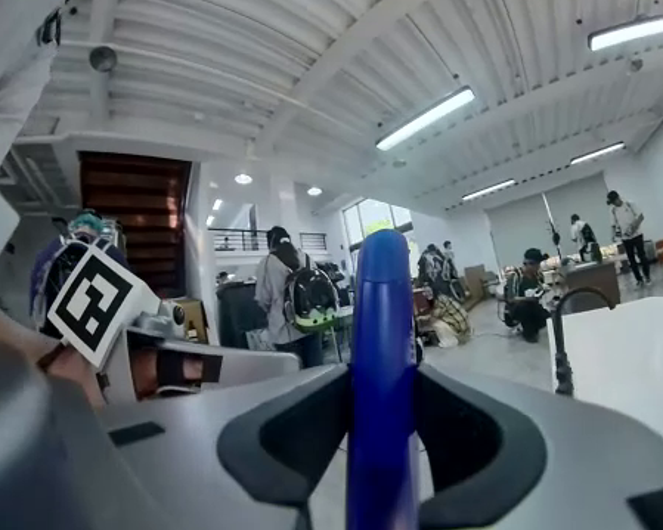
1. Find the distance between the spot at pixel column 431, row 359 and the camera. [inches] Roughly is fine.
92 inches
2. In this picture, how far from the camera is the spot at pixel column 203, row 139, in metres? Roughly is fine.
2.09 metres
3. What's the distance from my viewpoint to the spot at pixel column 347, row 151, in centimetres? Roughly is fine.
289 centimetres
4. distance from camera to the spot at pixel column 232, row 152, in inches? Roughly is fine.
91 inches
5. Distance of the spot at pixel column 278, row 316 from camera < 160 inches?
yes
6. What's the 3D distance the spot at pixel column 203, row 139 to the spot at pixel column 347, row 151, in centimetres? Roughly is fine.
181 centimetres
